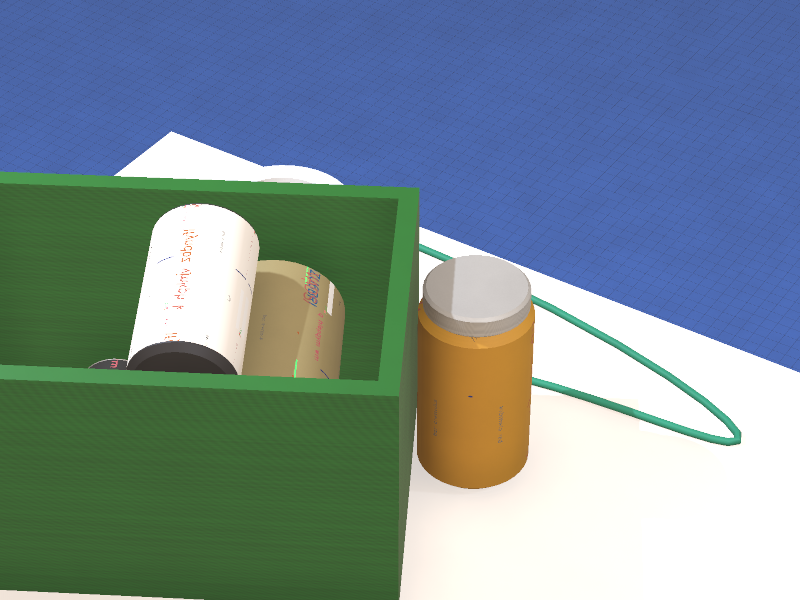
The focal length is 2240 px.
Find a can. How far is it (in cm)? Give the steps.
Position in the image: (196, 292)
Edge pixels: (143, 283), (251, 298)
Apparent size = √((251 - 143)² + (298 - 283)²) = 109 px
Real size ≈ 6.4 cm
Depth = focal length × real size / apparent size = 2240 × 6.4 / 109 = 131.5 cm
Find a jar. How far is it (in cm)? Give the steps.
Position in the image: (474, 371)
Edge pixels: (473, 488), (477, 255)
Apparent size = √((477 - 473)² + (488 - 255)²) = 233 px
Real size ≈ 15.1 cm
Depth = focal length × real size / apparent size = 2240 × 15.1 / 233 = 145.2 cm
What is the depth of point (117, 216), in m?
1.418
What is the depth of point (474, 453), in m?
1.409
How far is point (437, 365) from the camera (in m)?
1.376
